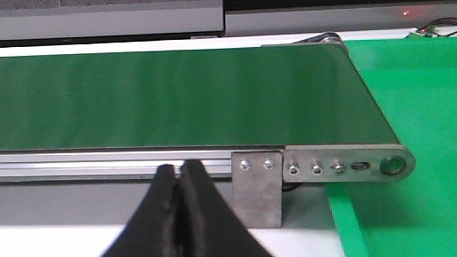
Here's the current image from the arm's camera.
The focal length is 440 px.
**Question:** What side-to-side motion aligns the claw with the green tray near <400, 229>? Give it in m.
**Answer:** 0.152 m right

**Question:** What's the camera's distance to the green tray near <400, 229>? Give it in m.
**Answer:** approximately 0.306 m

